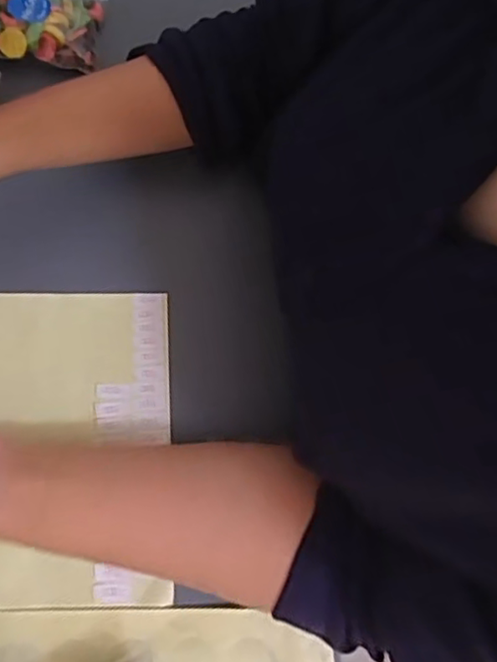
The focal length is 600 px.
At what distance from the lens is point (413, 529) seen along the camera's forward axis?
0.281 m

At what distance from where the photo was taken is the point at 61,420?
36.3cm

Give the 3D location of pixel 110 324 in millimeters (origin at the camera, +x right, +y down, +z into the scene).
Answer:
(-87, -5, 376)

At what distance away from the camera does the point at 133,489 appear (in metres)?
0.323

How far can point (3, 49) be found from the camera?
35.3cm

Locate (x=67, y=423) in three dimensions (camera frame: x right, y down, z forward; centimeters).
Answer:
(-10.7, 5.1, 36.4)

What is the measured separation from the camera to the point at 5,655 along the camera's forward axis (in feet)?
1.138

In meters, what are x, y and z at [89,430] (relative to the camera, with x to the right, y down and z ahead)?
(-0.095, 0.055, 0.366)

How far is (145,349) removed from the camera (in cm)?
37.8

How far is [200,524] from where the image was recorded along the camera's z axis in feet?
1.057

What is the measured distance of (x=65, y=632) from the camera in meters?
0.354

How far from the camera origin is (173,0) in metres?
0.440
